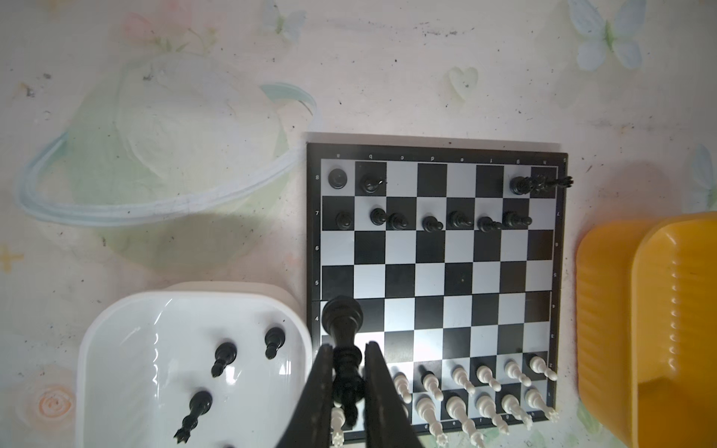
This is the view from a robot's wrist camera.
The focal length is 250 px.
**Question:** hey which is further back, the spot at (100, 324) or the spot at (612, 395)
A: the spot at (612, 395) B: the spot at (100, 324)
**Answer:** A: the spot at (612, 395)

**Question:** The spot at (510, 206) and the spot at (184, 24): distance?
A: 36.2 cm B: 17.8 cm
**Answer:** A: 36.2 cm

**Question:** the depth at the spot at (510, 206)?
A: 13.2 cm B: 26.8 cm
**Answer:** B: 26.8 cm

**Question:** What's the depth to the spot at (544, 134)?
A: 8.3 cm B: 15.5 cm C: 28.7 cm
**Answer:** C: 28.7 cm

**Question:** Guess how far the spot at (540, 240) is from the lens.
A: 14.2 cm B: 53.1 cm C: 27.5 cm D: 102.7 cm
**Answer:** C: 27.5 cm

